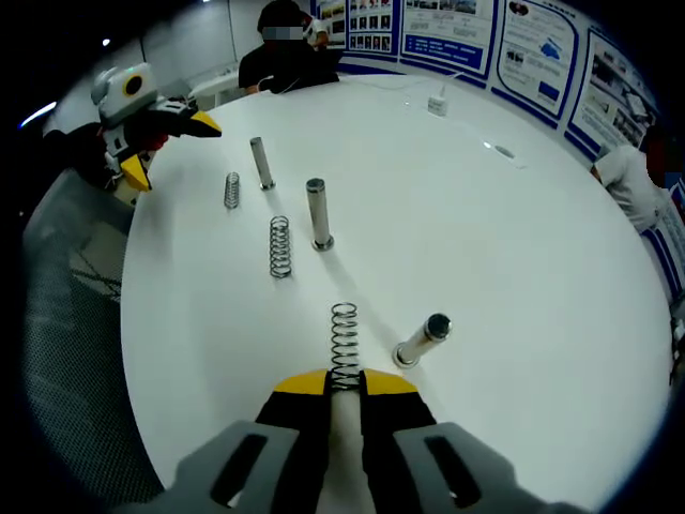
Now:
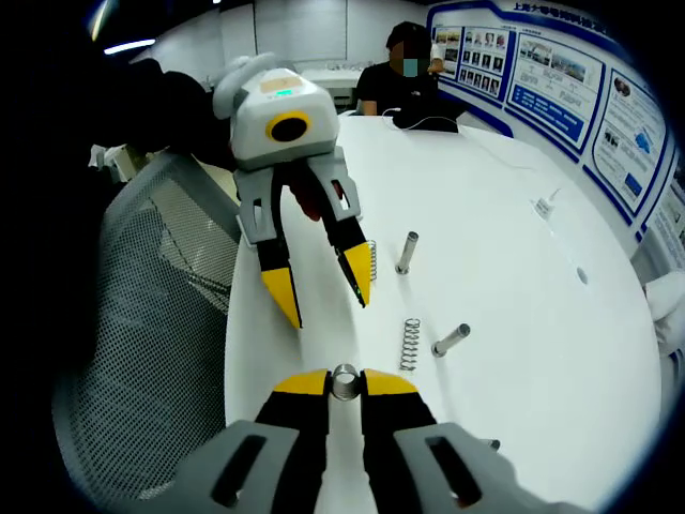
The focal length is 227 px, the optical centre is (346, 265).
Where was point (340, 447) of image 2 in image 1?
[229, 404]
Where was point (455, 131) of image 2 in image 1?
[335, 80]
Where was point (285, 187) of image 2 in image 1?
[165, 175]
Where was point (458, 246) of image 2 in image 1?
[333, 152]
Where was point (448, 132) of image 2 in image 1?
[328, 83]
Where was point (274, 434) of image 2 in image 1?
on the gripper
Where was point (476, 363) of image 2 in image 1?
[383, 248]
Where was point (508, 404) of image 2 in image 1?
[460, 288]
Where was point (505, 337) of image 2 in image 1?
[417, 213]
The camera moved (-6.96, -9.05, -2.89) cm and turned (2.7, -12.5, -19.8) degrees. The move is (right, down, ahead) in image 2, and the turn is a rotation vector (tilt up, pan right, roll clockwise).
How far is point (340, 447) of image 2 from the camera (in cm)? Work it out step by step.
Match in image 1: (229, 404)
Lens distortion: too large to triangulate
Estimated depth ≈ 14.9 cm
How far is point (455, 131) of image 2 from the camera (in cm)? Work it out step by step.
Match in image 1: (335, 80)
Lens distortion: too large to triangulate
Estimated depth ≈ 58.4 cm
